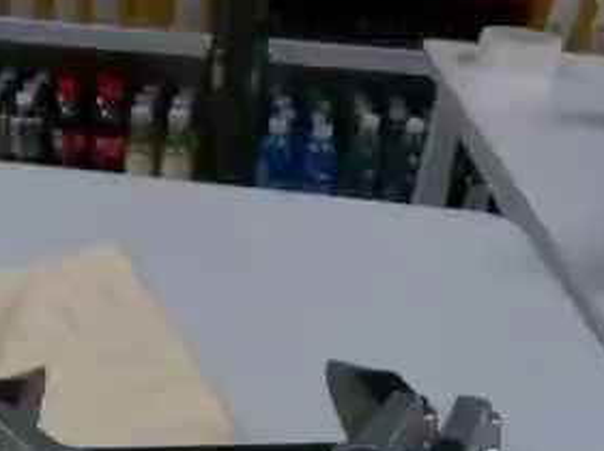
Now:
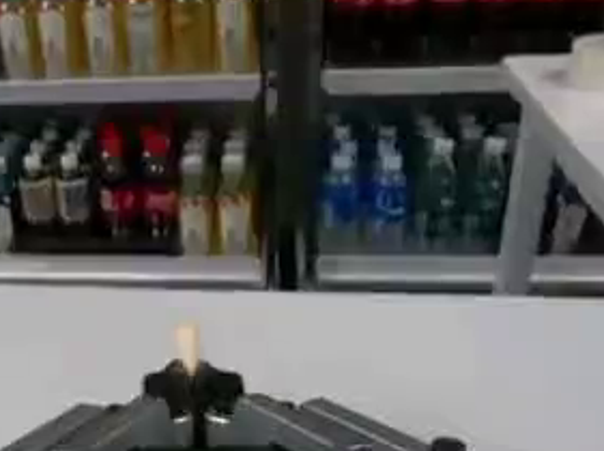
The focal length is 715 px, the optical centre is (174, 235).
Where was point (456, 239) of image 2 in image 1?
hidden
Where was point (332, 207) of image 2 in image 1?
[266, 165]
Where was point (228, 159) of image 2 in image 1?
[175, 113]
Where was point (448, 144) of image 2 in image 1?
[375, 120]
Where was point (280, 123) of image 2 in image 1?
[225, 85]
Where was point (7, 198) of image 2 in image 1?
out of view
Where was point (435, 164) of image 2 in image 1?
[361, 136]
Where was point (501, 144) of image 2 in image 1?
[421, 124]
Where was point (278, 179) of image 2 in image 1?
[218, 134]
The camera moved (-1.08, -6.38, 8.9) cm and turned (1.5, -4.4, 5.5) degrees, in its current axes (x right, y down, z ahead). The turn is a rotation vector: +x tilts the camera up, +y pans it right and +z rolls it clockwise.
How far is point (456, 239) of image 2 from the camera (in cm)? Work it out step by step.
Same point in image 1: hidden, so can't triangulate
Estimated depth ≈ 121.4 cm
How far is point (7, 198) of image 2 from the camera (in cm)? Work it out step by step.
Same point in image 1: out of view, so can't triangulate
Estimated depth ≈ 129.2 cm
